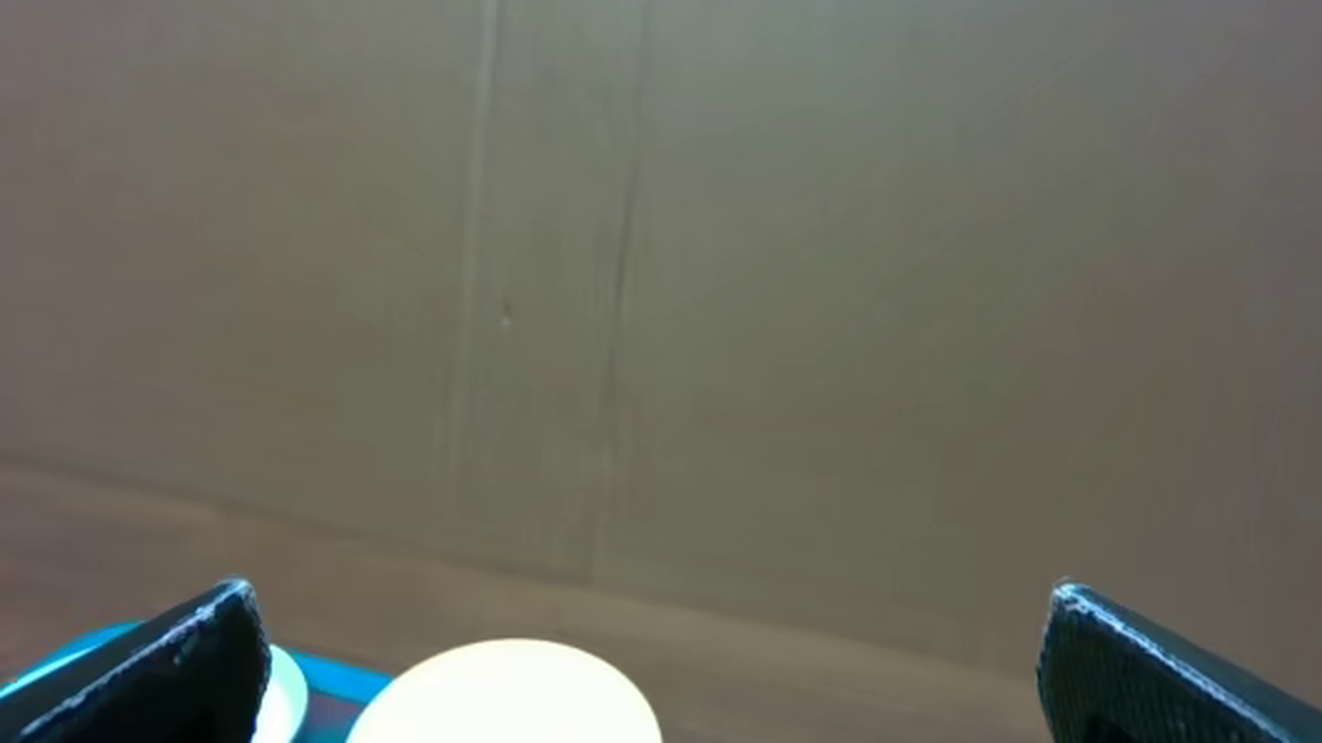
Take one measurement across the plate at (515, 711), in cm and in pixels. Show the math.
True span ≈ 18.0 cm
Edges: (365, 711), (652, 711)
Apparent span = 652 - 365 = 287 px
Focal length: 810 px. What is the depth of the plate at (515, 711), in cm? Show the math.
Depth = focal length · true span / apparent span = 810 · 18.0 / 287 = 50.8 cm
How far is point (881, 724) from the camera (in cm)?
58.4
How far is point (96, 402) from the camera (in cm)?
83.1
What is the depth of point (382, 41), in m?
0.704
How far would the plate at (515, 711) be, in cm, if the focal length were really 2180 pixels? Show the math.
Depth = focal length · true span / apparent span = 2180 · 18.0 / 287 = 136.7 cm
